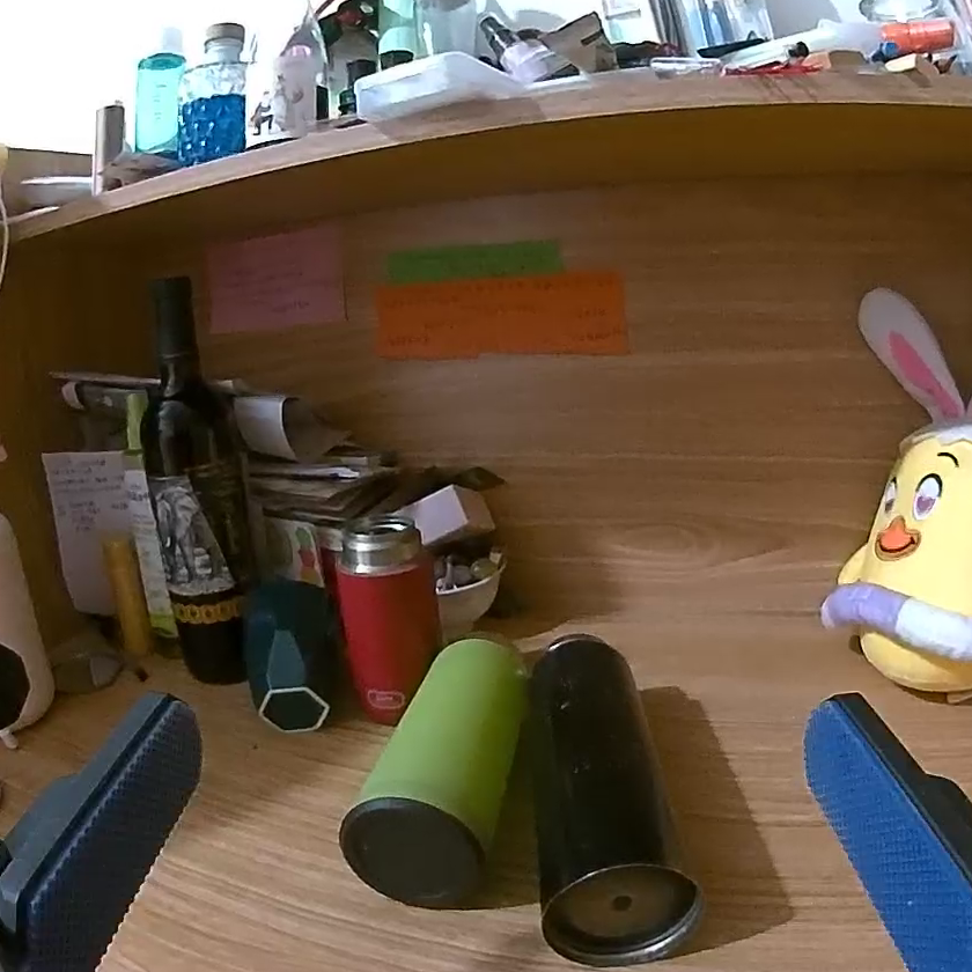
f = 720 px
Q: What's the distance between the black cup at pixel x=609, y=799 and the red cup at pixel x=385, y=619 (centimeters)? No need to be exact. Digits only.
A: 19
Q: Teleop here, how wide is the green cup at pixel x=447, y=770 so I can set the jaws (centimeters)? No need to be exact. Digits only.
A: 6
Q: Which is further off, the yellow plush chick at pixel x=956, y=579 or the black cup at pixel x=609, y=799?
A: yellow plush chick
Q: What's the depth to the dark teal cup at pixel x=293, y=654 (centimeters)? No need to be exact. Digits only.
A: 43
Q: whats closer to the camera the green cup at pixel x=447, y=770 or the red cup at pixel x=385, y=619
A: green cup
